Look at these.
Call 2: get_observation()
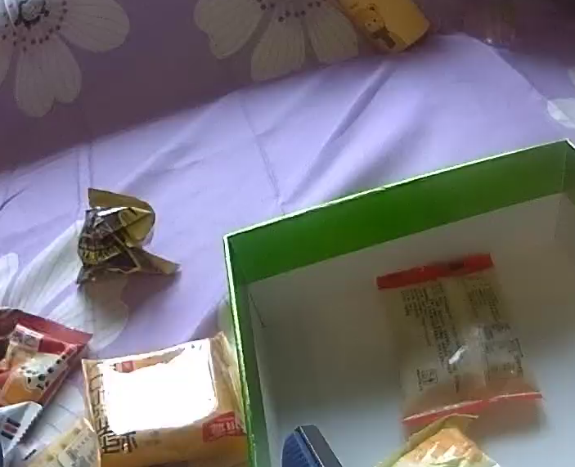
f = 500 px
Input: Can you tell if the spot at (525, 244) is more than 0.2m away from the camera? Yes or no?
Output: yes
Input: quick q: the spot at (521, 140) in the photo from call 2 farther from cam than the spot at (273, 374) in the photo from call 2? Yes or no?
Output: yes
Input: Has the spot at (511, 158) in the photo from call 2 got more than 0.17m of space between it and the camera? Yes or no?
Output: yes
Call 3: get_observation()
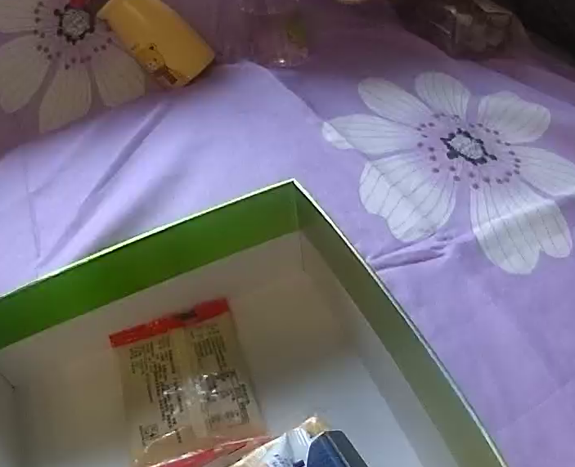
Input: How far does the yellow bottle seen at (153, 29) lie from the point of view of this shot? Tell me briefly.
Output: The camera is 0.481m from the yellow bottle seen at (153, 29).
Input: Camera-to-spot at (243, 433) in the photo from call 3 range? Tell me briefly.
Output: Around 0.231m.
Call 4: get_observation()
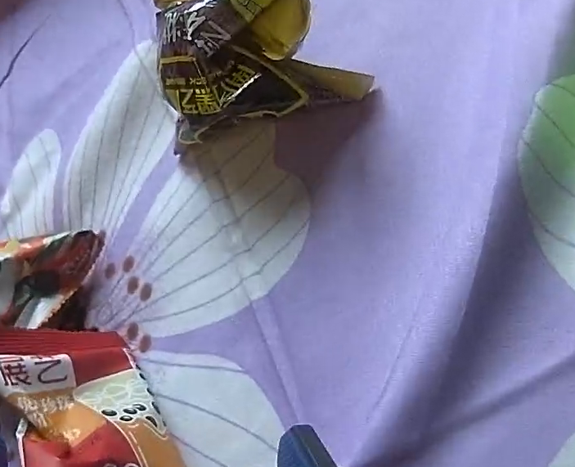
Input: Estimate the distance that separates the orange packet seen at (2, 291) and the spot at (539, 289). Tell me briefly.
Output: They're about 0.183m apart.
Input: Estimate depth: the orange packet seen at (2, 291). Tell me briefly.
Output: The orange packet seen at (2, 291) sits about 0.169m away.
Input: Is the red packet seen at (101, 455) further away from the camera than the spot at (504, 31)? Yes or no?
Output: no
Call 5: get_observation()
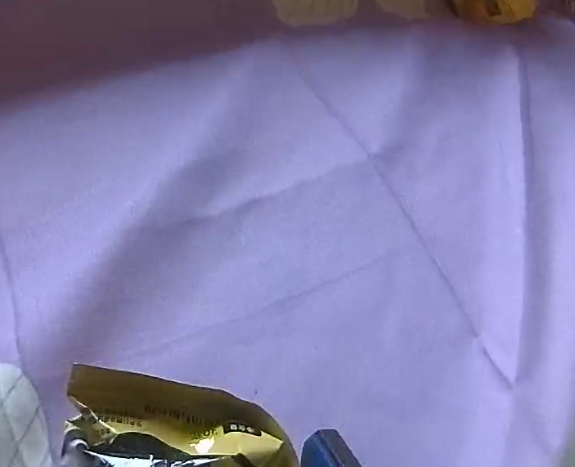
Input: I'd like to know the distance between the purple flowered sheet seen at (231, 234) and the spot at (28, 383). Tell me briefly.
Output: roughly 0.090m
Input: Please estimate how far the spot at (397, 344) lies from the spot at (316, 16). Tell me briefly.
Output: Roughly 0.216m.
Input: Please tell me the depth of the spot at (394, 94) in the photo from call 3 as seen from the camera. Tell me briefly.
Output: 0.471m, roughly.
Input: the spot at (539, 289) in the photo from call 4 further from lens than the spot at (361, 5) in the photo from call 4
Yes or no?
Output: no
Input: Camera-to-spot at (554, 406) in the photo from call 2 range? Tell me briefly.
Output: It's about 0.214m away.
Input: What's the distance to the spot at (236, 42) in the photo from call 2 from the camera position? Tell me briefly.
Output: It's roughly 0.536m from the lens.
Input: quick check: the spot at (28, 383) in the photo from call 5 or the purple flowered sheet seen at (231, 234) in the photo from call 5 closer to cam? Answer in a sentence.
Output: The nearer one is the spot at (28, 383) in the photo from call 5.
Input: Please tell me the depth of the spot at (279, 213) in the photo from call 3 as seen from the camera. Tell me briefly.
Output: I'd estimate 0.274m.
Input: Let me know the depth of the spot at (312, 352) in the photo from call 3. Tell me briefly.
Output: Maybe 0.269m.
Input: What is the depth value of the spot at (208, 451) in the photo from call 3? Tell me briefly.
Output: Around 0.224m.
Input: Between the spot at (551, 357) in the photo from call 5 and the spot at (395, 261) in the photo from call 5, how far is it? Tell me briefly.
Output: My estimate is 0.070m.
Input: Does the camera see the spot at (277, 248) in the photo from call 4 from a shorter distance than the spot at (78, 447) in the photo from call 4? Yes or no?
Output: no
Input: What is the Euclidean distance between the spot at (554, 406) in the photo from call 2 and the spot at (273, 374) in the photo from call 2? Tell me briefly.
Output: Close to 0.150m.
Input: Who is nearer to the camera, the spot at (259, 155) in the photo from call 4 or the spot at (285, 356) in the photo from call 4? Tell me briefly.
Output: Closer: the spot at (285, 356) in the photo from call 4
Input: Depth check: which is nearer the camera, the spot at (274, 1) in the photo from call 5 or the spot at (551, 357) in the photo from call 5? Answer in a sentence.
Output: The spot at (551, 357) in the photo from call 5 is closer.
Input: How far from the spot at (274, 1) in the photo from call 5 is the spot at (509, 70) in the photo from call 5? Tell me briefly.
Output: Straight line: 0.149m.
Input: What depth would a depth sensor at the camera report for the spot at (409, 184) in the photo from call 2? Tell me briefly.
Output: Depth: 0.248m.
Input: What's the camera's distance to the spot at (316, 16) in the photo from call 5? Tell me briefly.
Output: The depth is 0.299m.
